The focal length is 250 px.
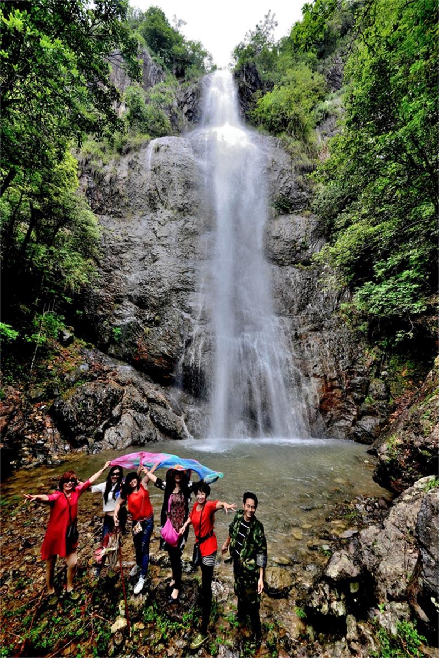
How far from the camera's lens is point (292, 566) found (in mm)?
3486

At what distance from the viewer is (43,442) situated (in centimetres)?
729

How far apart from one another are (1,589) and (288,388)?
10501 mm

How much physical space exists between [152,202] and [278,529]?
17.2 metres

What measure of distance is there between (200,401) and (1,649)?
9182 millimetres

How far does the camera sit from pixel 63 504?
9.99 feet

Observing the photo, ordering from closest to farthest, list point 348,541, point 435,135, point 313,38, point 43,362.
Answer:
point 348,541, point 313,38, point 435,135, point 43,362

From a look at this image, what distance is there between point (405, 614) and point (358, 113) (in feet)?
32.8

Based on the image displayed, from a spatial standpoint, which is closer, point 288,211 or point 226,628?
point 226,628

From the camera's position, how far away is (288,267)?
15578mm

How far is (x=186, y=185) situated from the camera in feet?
55.3

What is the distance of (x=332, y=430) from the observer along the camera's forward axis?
34.4 ft

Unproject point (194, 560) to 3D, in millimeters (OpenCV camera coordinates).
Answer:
(-296, 2738, 2986)

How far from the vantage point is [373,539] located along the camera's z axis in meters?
3.41

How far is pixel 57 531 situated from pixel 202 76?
36779 mm

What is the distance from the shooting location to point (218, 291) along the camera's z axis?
14.8m

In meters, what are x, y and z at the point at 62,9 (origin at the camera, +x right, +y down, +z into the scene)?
(-3.59, -7.28, 5.75)

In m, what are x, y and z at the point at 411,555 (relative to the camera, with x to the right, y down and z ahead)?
(2.25, 2.65, 2.95)

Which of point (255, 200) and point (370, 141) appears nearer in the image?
point (370, 141)

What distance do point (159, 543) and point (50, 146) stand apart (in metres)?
9.39

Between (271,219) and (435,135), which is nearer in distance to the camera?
(435,135)

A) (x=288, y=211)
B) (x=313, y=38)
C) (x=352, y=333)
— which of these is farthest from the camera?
(x=288, y=211)

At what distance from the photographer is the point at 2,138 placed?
567 centimetres
